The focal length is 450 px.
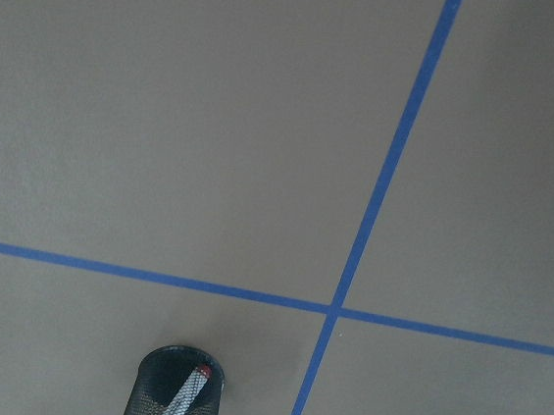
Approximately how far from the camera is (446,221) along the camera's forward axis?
362 mm

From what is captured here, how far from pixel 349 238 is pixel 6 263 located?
289mm

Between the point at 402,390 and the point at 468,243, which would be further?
the point at 402,390

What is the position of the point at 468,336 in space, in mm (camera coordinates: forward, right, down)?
(416, 176, 119)

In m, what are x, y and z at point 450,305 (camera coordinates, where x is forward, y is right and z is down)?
(0.402, 0.154, 0.087)

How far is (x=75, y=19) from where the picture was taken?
29.3 cm

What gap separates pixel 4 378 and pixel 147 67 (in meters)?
0.354

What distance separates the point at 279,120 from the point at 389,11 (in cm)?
9.9

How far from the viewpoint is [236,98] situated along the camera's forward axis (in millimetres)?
316

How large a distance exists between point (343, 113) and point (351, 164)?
0.040m

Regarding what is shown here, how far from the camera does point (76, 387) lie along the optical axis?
0.457 m

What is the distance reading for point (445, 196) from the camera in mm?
351

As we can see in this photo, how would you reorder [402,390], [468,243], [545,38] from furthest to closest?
[402,390] → [468,243] → [545,38]

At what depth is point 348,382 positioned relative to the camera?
0.445 meters

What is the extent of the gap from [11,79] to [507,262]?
404 mm

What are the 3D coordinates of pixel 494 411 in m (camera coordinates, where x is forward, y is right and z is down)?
(0.461, 0.224, 0.210)

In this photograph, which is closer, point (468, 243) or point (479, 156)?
point (479, 156)

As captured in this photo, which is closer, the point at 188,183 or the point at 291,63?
the point at 291,63

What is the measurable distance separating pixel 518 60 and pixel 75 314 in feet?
1.336

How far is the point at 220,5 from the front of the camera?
11.31 inches

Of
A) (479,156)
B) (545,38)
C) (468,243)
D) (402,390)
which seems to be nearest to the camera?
(545,38)

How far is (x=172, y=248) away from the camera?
14.86 inches

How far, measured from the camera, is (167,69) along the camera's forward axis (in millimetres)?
307
